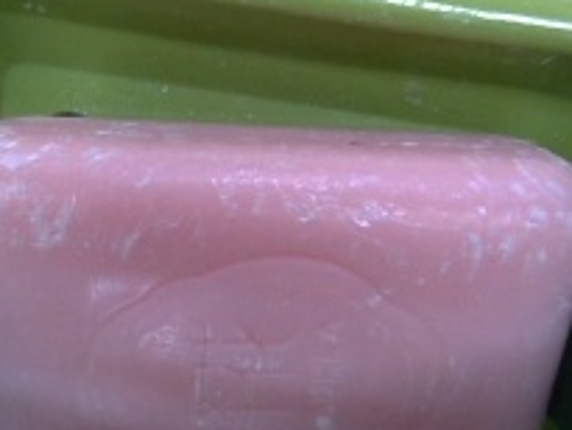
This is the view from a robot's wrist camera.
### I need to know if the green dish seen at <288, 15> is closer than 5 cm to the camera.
No.

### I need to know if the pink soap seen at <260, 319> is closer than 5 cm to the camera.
No.

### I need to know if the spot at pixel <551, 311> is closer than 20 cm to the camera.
Yes.

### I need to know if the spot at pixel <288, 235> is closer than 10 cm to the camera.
Yes.

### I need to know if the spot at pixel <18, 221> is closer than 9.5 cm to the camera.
Yes.

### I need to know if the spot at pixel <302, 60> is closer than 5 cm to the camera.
No.

